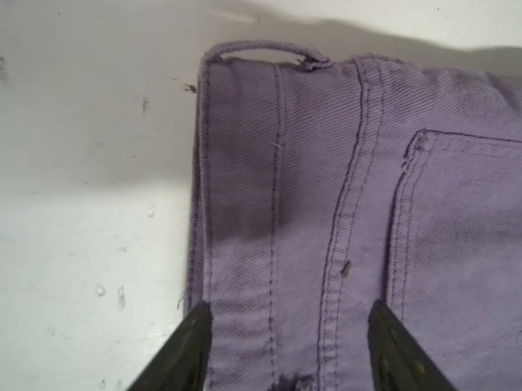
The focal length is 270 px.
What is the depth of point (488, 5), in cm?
17.0
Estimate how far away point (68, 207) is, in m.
0.135
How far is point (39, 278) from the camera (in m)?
0.135
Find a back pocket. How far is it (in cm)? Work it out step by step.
Position in the image: (486, 236)
Opposite edges: (473, 348), (499, 139)
Apparent size = √((499 − 473)² + (348 − 139)²) = 211 px
True size ≈ 11.3 cm
Depth = focal length × true size ÷ apparent size = 270 × 11.3 ÷ 211 = 14.5 cm
